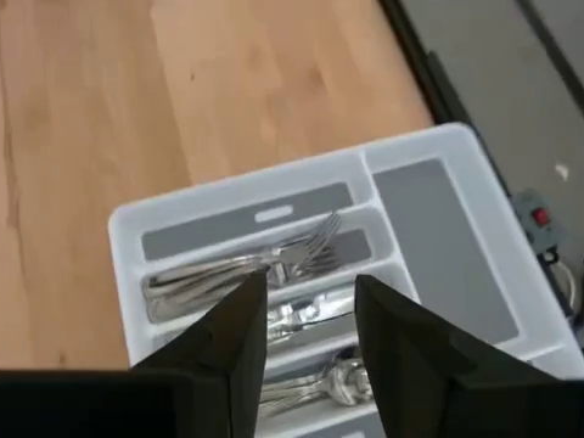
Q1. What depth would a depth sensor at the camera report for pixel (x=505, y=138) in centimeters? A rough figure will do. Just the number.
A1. 150

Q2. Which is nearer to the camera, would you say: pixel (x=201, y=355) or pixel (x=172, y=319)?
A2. pixel (x=201, y=355)

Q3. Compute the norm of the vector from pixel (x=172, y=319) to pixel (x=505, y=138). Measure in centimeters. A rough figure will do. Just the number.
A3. 150

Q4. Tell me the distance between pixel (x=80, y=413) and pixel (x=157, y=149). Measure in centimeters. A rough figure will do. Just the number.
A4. 44

